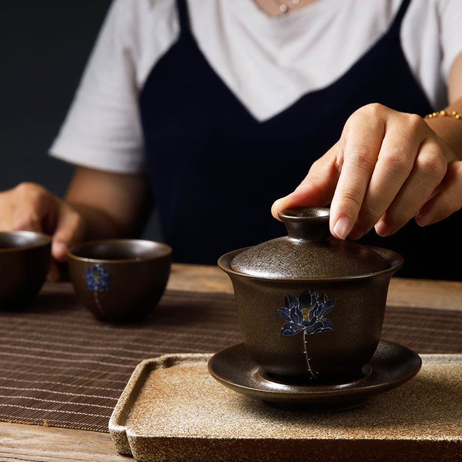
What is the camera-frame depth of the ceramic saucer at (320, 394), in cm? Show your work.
Edges: (208, 370), (421, 368)
True span across the view: about 10.7 cm
Span in the image = sqrt((421 - 208)^2 + (370 - 368)^2) = 213 px
Focal length: about 1330 px
Distance = focal length * true span / span in the image = 1330 * 10.7 / 213 = 66.8 cm
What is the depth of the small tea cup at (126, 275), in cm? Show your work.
Edges: (68, 271), (170, 271)
True span across the view: about 6.4 cm
Span in the image = 170 - 68 = 102 px
Distance = focal length * true span / span in the image = 1330 * 6.4 / 102 = 83.5 cm
